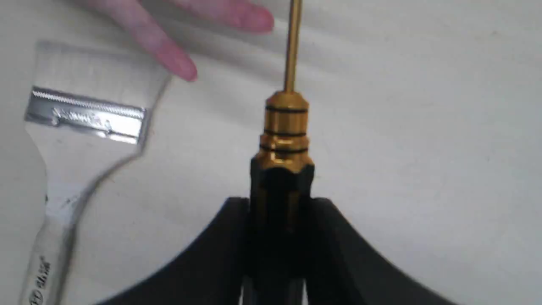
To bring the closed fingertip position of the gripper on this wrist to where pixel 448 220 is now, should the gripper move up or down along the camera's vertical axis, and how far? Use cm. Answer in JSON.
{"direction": "down", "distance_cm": 3.1}

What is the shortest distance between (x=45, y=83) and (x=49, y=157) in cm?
6.2

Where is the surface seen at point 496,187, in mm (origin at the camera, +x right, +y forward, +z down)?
(169, 285, 33)

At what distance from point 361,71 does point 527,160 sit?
0.14 m

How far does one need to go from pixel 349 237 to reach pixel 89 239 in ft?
0.87

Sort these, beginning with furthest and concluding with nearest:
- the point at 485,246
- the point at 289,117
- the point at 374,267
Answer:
the point at 485,246 > the point at 289,117 > the point at 374,267

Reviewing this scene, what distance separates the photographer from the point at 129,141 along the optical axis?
0.30 metres

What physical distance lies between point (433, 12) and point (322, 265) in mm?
287

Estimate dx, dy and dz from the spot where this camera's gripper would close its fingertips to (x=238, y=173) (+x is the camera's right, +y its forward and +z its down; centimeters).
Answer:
(-2.8, 17.3, -0.3)

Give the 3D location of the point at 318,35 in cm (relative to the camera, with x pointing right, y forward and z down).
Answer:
(3.8, 30.6, -8.7)

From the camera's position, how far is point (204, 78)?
306mm

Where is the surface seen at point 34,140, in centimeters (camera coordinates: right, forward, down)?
(-18.9, 30.5, -0.2)

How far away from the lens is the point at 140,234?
29.2 cm

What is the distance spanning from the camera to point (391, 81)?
0.981 ft

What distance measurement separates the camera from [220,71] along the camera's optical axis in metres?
0.31

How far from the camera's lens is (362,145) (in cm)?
29.3

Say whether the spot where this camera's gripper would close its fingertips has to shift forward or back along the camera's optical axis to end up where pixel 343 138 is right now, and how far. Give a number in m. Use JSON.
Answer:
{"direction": "forward", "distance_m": 0.174}

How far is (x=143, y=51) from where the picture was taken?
31.1 cm

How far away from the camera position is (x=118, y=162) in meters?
0.30

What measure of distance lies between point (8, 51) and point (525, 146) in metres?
0.42

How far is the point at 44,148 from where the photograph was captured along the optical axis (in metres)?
0.30

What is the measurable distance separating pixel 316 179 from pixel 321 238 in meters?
0.20

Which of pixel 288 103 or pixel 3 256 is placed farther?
pixel 3 256

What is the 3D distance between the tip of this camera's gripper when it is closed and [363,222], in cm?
18.1

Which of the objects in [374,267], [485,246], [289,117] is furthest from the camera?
[485,246]

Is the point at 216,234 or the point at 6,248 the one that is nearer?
the point at 216,234

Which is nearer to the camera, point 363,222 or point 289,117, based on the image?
point 289,117
